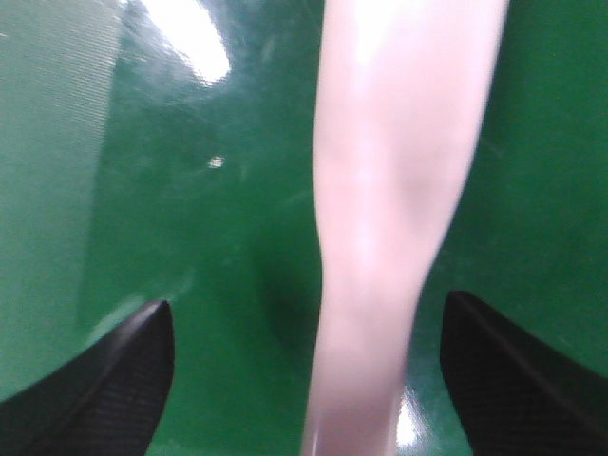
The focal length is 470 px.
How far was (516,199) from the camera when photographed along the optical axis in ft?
0.563

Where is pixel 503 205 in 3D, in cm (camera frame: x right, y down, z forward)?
(7.3, -0.2, 17.2)

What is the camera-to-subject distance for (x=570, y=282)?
0.179m

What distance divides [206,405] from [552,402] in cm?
16.8

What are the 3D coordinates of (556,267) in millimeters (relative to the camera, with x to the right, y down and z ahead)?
(94, 21, 178)

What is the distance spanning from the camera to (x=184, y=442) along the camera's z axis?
0.216m

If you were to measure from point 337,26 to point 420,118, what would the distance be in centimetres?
2.9

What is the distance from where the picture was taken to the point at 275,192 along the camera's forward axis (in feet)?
0.585

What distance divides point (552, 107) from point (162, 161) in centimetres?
14.0

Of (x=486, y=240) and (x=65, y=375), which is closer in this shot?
(x=65, y=375)

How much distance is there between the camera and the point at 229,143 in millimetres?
173

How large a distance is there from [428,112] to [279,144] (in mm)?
74

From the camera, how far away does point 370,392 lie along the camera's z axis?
0.125 meters

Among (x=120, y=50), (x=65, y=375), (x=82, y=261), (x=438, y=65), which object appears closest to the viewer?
(x=65, y=375)

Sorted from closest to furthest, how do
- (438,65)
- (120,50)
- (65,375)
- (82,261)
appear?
1. (65,375)
2. (438,65)
3. (120,50)
4. (82,261)

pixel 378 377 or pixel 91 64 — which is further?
pixel 91 64

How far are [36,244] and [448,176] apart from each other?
6.35 inches

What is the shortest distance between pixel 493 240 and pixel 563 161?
3.7 centimetres

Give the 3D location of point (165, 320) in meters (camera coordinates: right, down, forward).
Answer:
(-0.034, 0.027, 0.117)

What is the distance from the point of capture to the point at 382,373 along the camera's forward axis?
12.6 cm

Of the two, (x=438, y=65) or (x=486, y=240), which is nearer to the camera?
(x=438, y=65)

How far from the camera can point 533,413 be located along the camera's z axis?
8.0cm

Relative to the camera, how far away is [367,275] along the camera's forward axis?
0.119m
